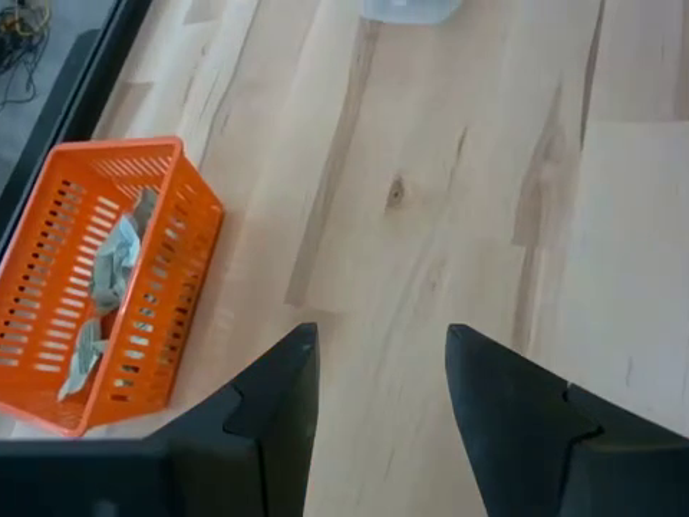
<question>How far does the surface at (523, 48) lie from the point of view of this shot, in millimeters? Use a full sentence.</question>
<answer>Along the camera's viewing axis, the surface at (523, 48) is 240 millimeters out.</answer>
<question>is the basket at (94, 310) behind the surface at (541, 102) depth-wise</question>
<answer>yes</answer>
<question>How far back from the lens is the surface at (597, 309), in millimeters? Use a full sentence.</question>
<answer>The surface at (597, 309) sits 186 millimeters from the camera.</answer>
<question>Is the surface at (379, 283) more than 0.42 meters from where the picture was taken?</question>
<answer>no</answer>
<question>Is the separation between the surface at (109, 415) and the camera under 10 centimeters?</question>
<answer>no</answer>
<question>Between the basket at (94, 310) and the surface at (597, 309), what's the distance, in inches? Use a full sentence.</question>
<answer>Going straight from the basket at (94, 310) to the surface at (597, 309) covers 11.2 inches.</answer>
